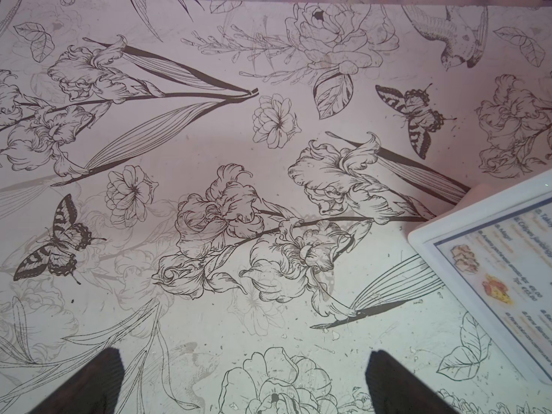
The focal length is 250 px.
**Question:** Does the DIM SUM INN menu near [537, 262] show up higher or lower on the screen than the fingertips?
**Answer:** higher

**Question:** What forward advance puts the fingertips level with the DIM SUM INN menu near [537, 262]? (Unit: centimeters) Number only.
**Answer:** 9.0

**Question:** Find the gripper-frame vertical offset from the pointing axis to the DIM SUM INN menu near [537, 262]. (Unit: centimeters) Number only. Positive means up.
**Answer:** -2.1

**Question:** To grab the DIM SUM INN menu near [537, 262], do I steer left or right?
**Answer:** right

